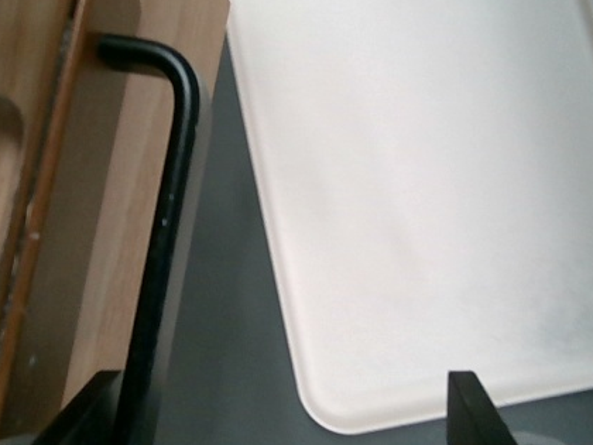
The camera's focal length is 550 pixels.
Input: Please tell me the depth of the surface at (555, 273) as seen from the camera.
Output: About 38.2 cm.
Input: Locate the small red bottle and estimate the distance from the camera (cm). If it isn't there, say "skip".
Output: skip
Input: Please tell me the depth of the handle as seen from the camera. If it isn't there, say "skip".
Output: About 13.3 cm.
